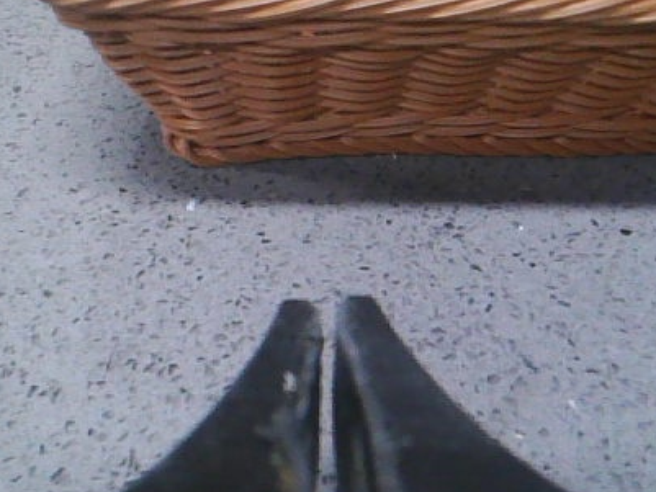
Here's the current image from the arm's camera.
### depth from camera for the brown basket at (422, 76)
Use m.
0.191 m

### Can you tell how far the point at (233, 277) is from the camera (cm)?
19.9 cm

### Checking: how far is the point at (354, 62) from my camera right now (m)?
0.185 m

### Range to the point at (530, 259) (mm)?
204 mm

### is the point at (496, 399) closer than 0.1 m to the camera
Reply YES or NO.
NO

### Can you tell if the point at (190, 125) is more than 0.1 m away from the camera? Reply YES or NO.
YES

